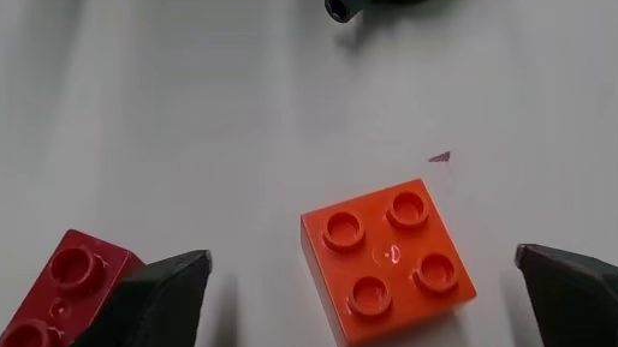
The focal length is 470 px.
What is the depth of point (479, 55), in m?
0.154
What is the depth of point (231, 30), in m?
0.158
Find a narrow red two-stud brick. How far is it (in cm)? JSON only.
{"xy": [52, 303], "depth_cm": 9.6}
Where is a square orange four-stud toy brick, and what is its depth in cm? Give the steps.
Pixel: (388, 262)
Edges: (359, 196), (409, 325)
Apparent size = sqrt((409 - 359)**2 + (325 - 196)**2) = 138 px
Real size ~ 3.2 cm
Depth = focal length * real size / apparent size = 470 * 3.2 / 138 = 10.9 cm
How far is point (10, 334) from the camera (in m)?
0.091
